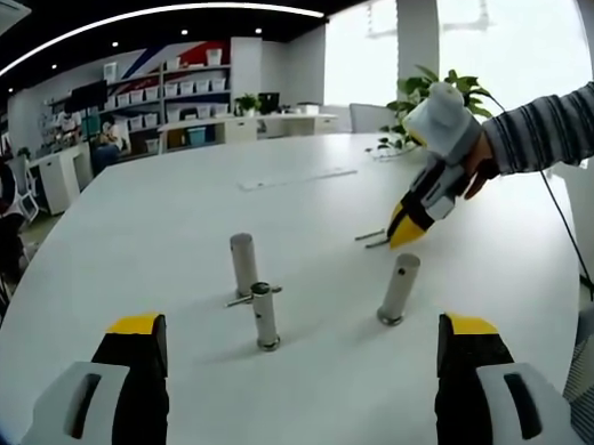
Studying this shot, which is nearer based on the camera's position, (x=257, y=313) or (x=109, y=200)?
(x=257, y=313)

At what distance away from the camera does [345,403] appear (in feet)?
0.421

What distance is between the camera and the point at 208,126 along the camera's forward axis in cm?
419.9

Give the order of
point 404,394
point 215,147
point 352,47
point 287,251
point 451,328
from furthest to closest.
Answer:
1. point 352,47
2. point 215,147
3. point 287,251
4. point 404,394
5. point 451,328

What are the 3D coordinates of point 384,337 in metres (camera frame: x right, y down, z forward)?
(0.073, 0.097, 0.178)

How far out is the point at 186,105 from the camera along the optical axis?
4.106 metres

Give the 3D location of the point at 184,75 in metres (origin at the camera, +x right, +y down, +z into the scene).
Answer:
(-2.306, -2.964, 3.885)

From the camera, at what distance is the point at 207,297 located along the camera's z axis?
217 millimetres

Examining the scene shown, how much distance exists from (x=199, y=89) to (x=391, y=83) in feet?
11.685

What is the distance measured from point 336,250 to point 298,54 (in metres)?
5.588

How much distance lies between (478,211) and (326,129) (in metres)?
3.066

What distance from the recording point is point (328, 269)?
260 mm

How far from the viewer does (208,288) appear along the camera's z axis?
22.9 cm

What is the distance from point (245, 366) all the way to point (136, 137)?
5.306m

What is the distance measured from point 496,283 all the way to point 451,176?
5.83 inches

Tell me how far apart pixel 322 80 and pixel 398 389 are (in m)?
4.802

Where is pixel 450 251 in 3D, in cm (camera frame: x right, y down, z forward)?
(20.9, 4.2, 28.2)

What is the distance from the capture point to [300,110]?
353.9cm

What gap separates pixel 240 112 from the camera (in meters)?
3.069

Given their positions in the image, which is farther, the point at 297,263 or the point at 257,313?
the point at 297,263

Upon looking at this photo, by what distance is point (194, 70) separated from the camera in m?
3.907

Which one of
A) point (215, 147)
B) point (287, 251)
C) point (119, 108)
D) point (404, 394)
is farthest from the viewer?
point (119, 108)

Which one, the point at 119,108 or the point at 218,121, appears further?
the point at 119,108
